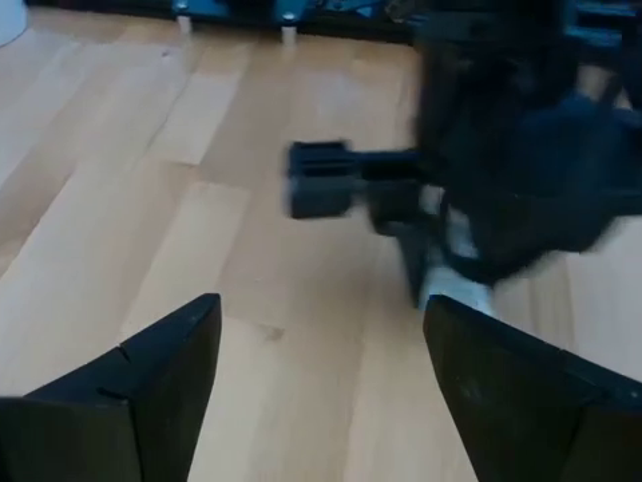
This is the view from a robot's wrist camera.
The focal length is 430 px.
<question>What's the straight distance from the spot at (x=19, y=427) over to the spot at (x=518, y=264)?
[A] 343 millimeters
[B] 186 millimeters
[C] 634 millimeters</question>
<answer>[B] 186 millimeters</answer>
<question>What's the straight distance from the spot at (x=30, y=461) over to the spot at (x=178, y=241)?
[A] 177 millimeters
[B] 280 millimeters</question>
<answer>[B] 280 millimeters</answer>
<question>What's the straight distance from the spot at (x=111, y=23) over to the spot at (x=504, y=386)?
[A] 355 millimeters
[B] 784 millimeters
[C] 239 millimeters
[D] 528 millimeters</question>
<answer>[D] 528 millimeters</answer>
<question>Distance from camera to the spot at (x=504, y=386): does it exceed 42 millimeters?
[A] Yes
[B] No</question>
<answer>[A] Yes</answer>
<question>Which of the spot at (x=19, y=427) or the spot at (x=282, y=461) is the shorter distance from the camera?
[A] the spot at (x=282, y=461)
[B] the spot at (x=19, y=427)</question>
<answer>[B] the spot at (x=19, y=427)</answer>
<question>Of the spot at (x=30, y=461) and the spot at (x=111, y=23), which one is farther from the camera?
[A] the spot at (x=111, y=23)
[B] the spot at (x=30, y=461)</question>
<answer>[A] the spot at (x=111, y=23)</answer>
<question>What's the depth to the spot at (x=518, y=264)?
[A] 820 millimeters
[B] 187 millimeters
[C] 89 millimeters
[D] 391 millimeters</question>
<answer>[B] 187 millimeters</answer>
<question>Along the viewing direction, how far away is the spot at (x=178, y=241)?
[A] 306 millimeters
[B] 435 millimeters</question>
<answer>[A] 306 millimeters</answer>
